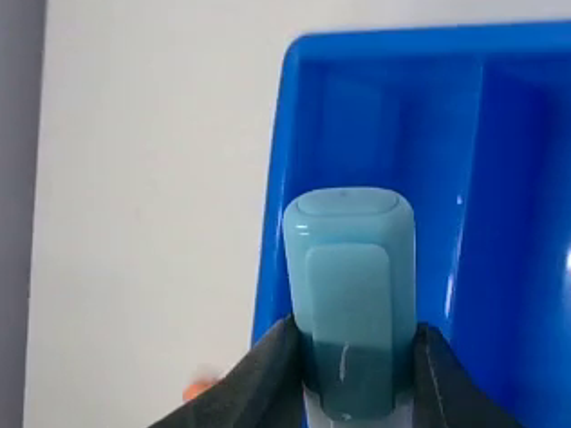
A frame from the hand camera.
So how far away from us is pixel 168,67 in this picture?

Depth: 52.5 cm.

How much further from the camera does pixel 55,307 appear to be than pixel 561,167?

Looks like 31.3 cm.

Would you say pixel 414,138 is behind pixel 35,313, depth-wise, from the camera's view?

no

In this image, is pixel 28,298 over 100 cm away from the camera?

no

Pixel 28,298 is how far from pixel 414,138?

48.4 cm

Measure pixel 561,167 to pixel 35,313, straight line.

It's about 48.9 cm.

